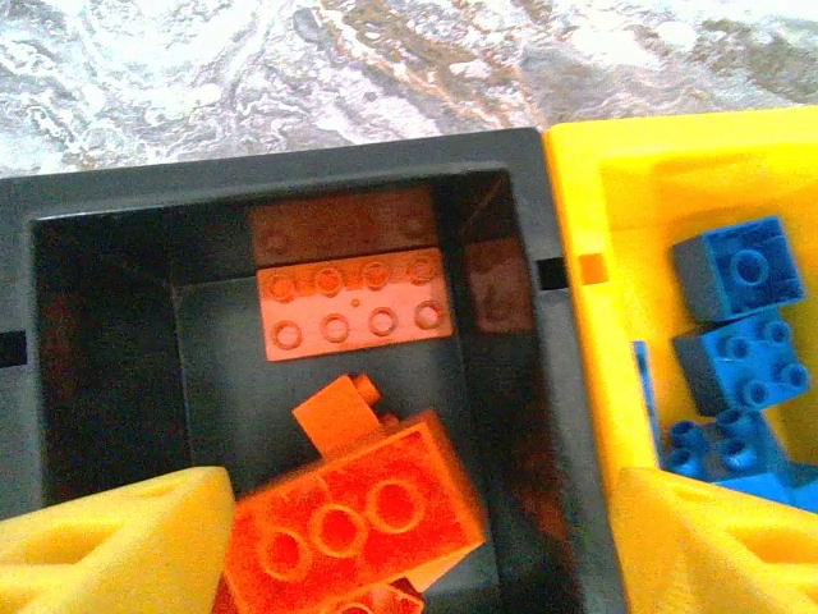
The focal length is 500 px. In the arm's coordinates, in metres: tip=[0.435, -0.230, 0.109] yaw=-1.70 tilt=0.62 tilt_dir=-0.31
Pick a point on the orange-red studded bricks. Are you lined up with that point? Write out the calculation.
Orange-red studded bricks: at (352, 505)
Going straight down, the gripper lands at: (404, 469)
Error right in the picture ≈ -0.013 m
Error up in the picture ≈ -0.009 m
Picture right, in the arm's axes = (cos(yaw), sin(yaw)) = (cos(-1.70), sin(-1.70)) = (-0.129, -0.992)
Picture up, in the arm's axes = (-sin(yaw), cos(yaw)) = (0.992, -0.129)
Move = error right · picture right + error up · picture up = -0.013 · (-0.129, -0.992) + (-0.009) · (0.992, -0.129) = (-0.007, 0.014) m
New position = tip + move = (0.435, -0.230) + (-0.007, 0.014) = (0.428, -0.216) m
Length of the move = √((-0.007)² + 0.014²) = 0.016 m
Lined up (within 0.02 m)? 0.016 < 0.02, so yes
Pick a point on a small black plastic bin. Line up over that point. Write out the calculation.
Small black plastic bin: at (281, 160)
Going straight down, the gripper lands at: (404, 469)
Error right in the picture ≈ -0.029 m
Error up in the picture ≈ 0.069 m
Picture right, in the arm's axes = (cos(yaw), sin(yaw)) = (cos(-1.70), sin(-1.70)) = (-0.129, -0.992)
Picture up, in the arm's axes = (-sin(yaw), cos(yaw)) = (0.992, -0.129)
Move = error right · picture right + error up · picture up = -0.029 · (-0.129, -0.992) + 0.069 · (0.992, -0.129) = (0.072, 0.020) m
New position = tip + move = (0.435, -0.230) + (0.072, 0.020) = (0.507, -0.210) m
Length of the move = √(0.072² + 0.020²) = 0.075 m
Lined up already (within 0.02 m)? 0.075 ≥ 0.02, so no
